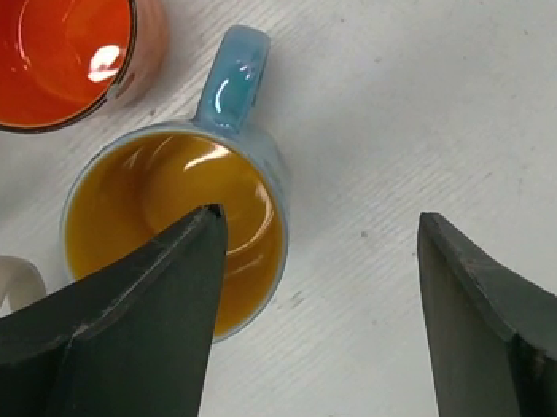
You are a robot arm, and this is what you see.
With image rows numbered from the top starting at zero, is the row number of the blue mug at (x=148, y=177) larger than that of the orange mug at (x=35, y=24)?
Yes
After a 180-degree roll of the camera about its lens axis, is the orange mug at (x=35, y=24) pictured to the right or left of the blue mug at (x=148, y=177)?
Right
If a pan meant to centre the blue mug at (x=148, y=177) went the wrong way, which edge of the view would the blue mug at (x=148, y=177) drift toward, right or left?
Left
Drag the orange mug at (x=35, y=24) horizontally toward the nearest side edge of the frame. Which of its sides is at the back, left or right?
Right
